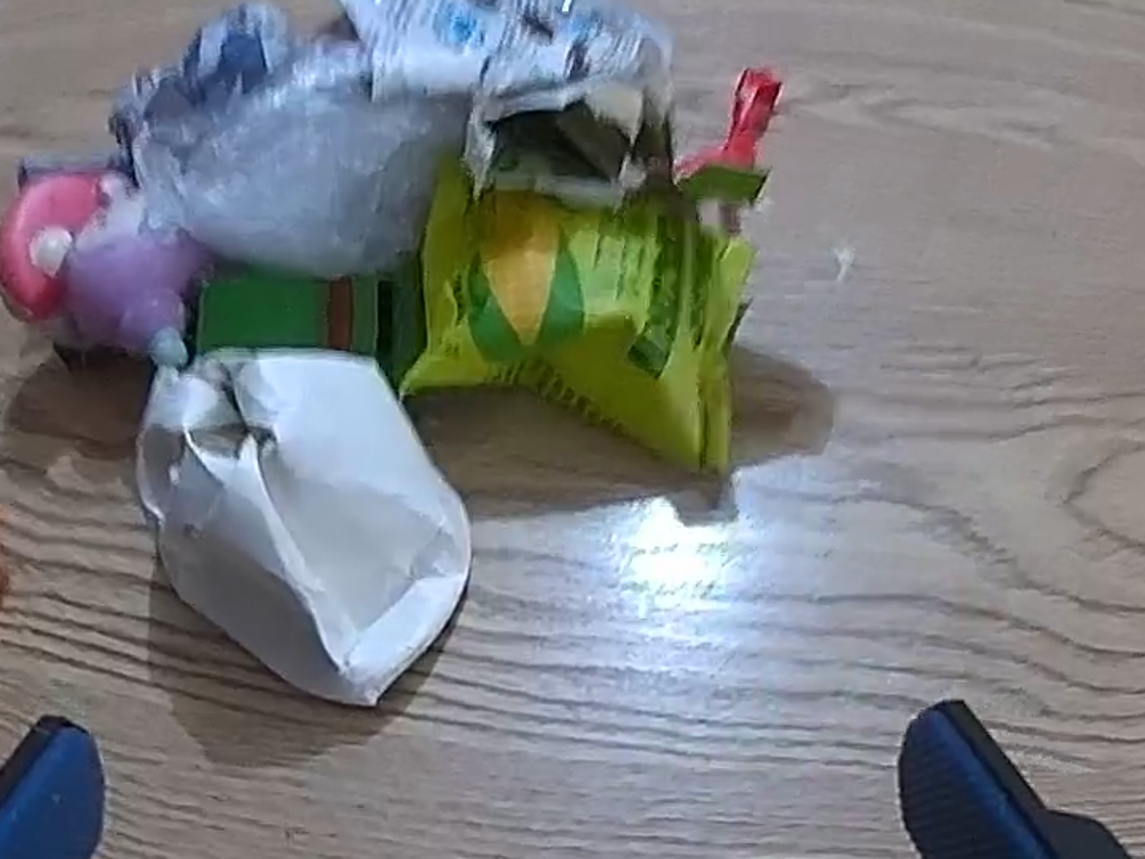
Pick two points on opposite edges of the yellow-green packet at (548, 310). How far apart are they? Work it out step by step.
Actual size ≈ 8.0 cm
Opposite edges: (423, 292), (732, 337)
Size in the image = √((732 - 423)² + (337 - 292)²) = 312 px
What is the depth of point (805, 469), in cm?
24.2
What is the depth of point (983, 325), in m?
0.269
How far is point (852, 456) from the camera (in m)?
0.243
